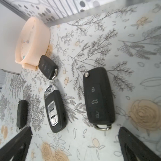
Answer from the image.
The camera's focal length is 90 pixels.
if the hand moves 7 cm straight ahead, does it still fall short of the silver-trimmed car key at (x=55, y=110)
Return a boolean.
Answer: false
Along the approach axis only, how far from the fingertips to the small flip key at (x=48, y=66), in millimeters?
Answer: 115 mm.
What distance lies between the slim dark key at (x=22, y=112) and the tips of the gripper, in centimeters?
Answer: 18.9 cm, roughly.
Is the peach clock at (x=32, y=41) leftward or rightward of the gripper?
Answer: Going by the photo, left.
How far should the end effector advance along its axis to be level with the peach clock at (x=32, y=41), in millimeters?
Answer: Something like 163 mm.
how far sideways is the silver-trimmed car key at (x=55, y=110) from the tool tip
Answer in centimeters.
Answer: Estimate: 3.3 cm left.
